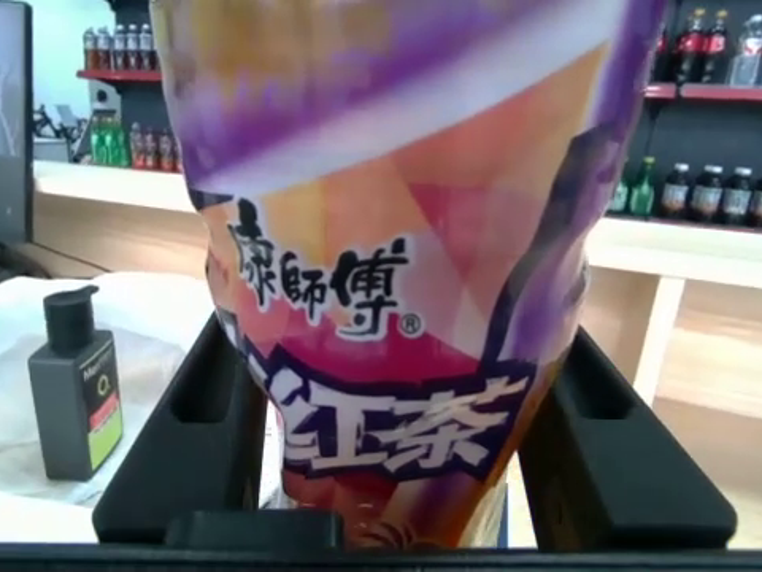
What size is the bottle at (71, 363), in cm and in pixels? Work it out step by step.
True size ≈ 13.7 cm
Edges: (62, 293), (88, 477)
Size in pixels = √((88 - 62)² + (477 - 293)²) = 186 px
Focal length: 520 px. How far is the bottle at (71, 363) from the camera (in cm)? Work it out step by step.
Depth = focal length × true size / size in pixels = 520 × 13.7 / 186 = 38.3 cm
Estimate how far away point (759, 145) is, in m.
1.67
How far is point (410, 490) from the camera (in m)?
0.08
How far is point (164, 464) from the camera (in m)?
0.07
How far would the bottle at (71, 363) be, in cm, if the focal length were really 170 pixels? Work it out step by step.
Depth = focal length × true size / size in pixels = 170 × 13.7 / 186 = 12.5 cm
